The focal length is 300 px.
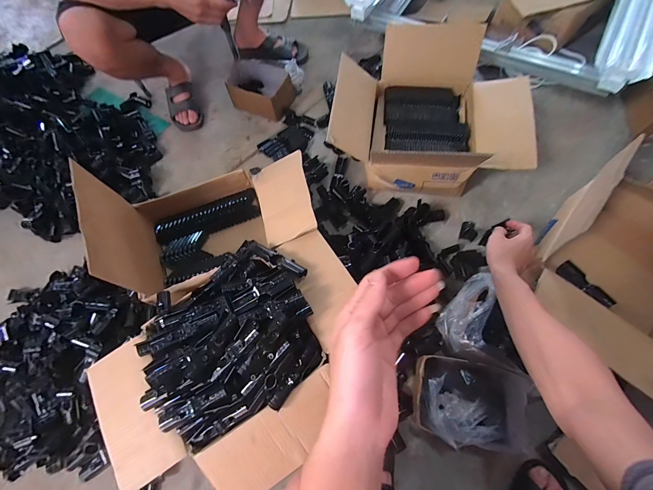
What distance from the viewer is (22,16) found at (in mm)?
1383

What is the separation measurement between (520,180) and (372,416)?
881 millimetres

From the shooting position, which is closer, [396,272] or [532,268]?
[396,272]

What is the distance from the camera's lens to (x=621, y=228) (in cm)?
82.2

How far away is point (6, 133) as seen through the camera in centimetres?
100.2

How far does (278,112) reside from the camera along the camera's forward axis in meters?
1.015

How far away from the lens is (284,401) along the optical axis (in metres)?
0.577

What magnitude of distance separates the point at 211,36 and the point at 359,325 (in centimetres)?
137.5

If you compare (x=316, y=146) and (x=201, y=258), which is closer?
(x=201, y=258)

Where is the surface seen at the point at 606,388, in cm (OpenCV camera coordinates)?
(34.7, 17.8, 37.2)

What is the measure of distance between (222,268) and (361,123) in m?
0.524

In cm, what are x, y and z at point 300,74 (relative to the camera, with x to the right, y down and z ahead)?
(-9.2, -59.6, 105.1)

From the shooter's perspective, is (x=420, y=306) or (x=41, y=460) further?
(x=41, y=460)

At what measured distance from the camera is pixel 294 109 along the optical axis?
1055 millimetres

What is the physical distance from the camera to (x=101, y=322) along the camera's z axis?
73.6 centimetres

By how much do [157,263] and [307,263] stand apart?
0.438 metres

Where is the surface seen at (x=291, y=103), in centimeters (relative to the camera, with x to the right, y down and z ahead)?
(-12.3, -49.7, 105.3)

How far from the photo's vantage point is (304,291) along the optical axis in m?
0.662

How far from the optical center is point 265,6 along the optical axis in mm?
1246

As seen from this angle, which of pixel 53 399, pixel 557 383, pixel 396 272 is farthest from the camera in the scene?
pixel 53 399

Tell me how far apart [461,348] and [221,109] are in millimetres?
1081

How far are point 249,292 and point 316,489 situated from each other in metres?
0.442

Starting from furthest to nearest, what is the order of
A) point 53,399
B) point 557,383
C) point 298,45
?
point 298,45
point 53,399
point 557,383
